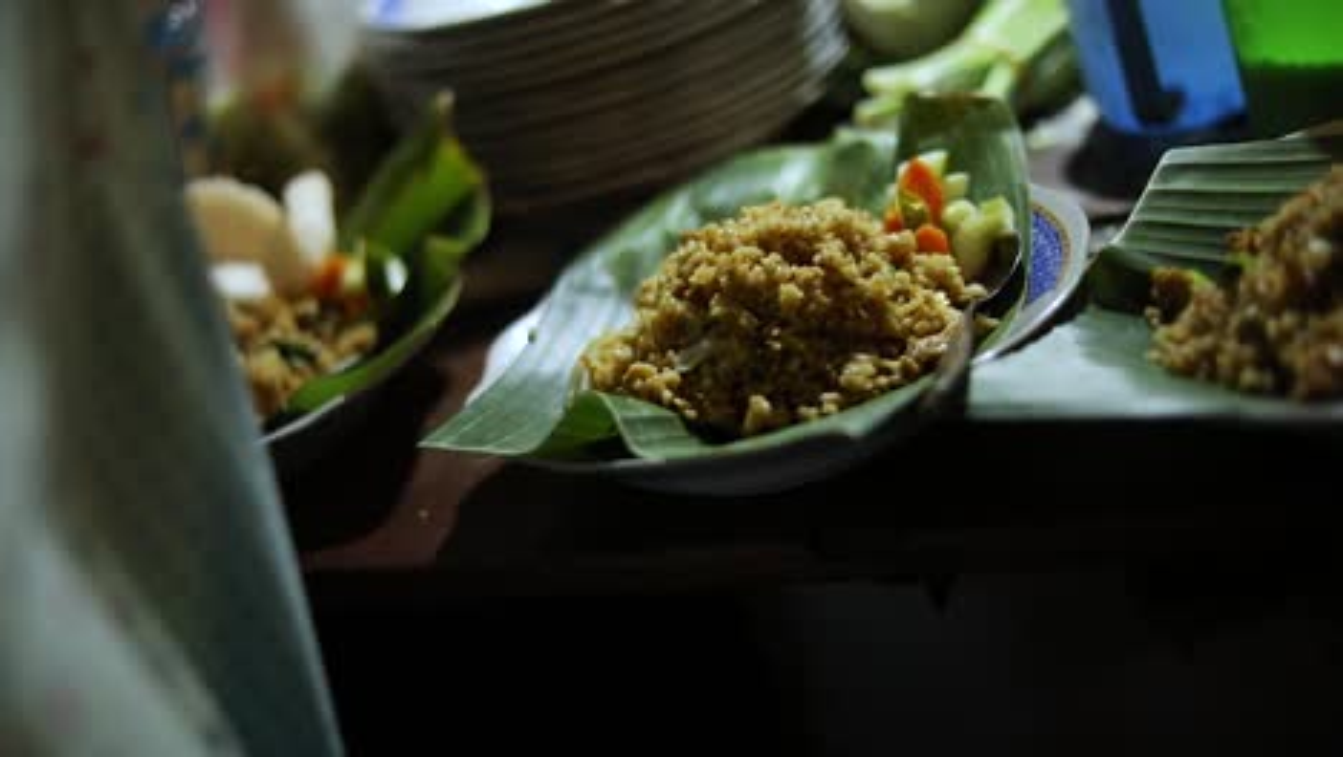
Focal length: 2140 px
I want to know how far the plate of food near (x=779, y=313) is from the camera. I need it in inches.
Roughly 30.4 inches
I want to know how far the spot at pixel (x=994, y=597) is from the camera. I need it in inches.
Roughly 31.9 inches
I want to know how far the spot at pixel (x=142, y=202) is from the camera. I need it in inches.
Roughly 24.1 inches
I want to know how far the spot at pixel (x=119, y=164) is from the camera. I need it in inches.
Roughly 23.9 inches
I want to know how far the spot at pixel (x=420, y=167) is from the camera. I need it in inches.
Roughly 40.3 inches
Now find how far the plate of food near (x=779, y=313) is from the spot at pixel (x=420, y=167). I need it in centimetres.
Roughly 30.9 centimetres
